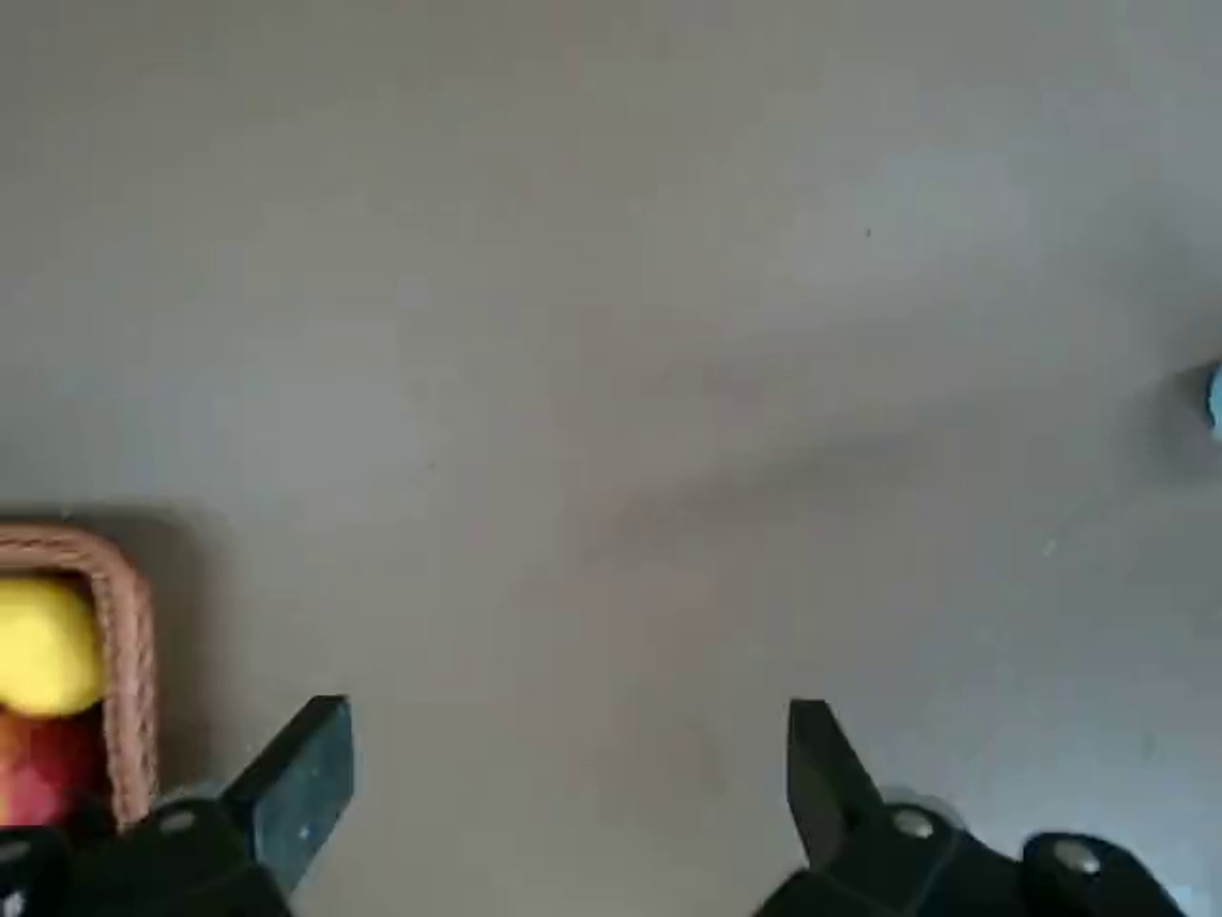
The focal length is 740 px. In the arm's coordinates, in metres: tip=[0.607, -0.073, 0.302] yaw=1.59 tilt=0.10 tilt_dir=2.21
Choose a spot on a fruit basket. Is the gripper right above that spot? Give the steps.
Fruit basket: pixel (31, 549)
Where the gripper would land: (568, 519)
Gap right in the image: about -0.276 m
Gap up in the image: about -0.003 m
Image right, in the arm's axes = (cos(yaw), sin(yaw)) = (cos(1.59), sin(1.59)) = (-0.019, 1.000)
Image up, in the arm's axes = (-sin(yaw), cos(yaw)) = (-1.000, -0.019)
Move = gap right * image right + gap up * image up = -0.276 * (-0.019, 1.000) + (-0.003) * (-1.000, -0.019) = (0.008, -0.276) m
Target = tip + move = (0.607, -0.073) + (0.008, -0.276) = (0.615, -0.349) m
Distance to move = sqrt(0.008^2 + (-0.276)^2) = 0.276 m
Lined up (within 0.02 m)? 0.276 >= 0.02, so no
